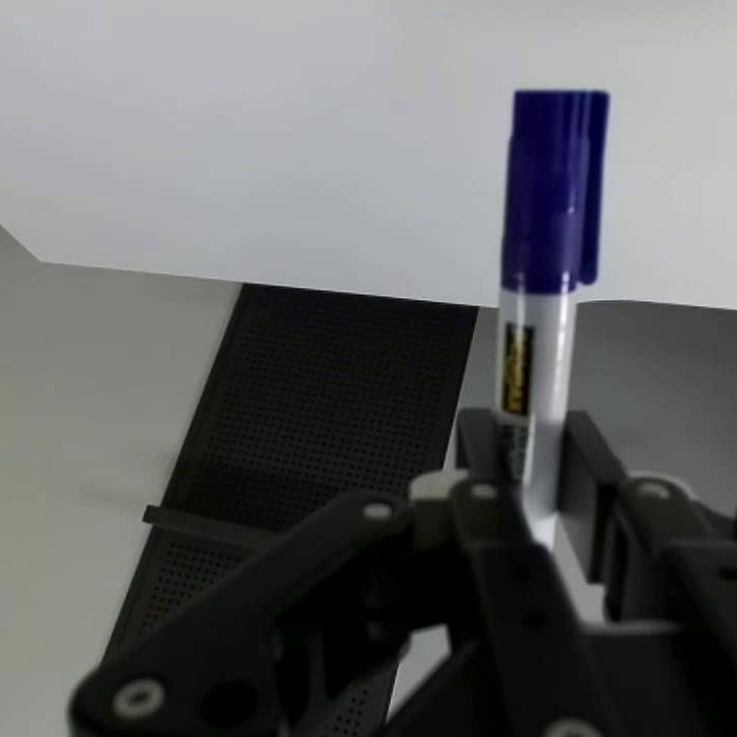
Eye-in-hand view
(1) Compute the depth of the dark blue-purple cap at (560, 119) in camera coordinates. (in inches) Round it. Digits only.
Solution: 5
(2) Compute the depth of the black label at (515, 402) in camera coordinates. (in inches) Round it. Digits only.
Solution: 6
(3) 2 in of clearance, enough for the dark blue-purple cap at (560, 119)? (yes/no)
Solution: Yes.
